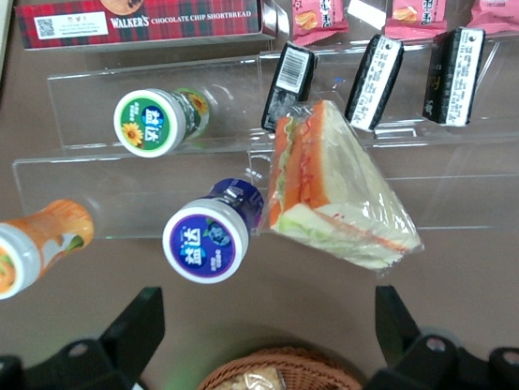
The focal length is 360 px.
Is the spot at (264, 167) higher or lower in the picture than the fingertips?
The spot at (264, 167) is higher in the picture.

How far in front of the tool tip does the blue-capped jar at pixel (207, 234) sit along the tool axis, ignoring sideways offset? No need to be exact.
8 centimetres ahead.

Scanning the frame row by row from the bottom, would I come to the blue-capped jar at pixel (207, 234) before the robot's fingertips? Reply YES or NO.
NO.

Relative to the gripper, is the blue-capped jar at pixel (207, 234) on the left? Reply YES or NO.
YES.

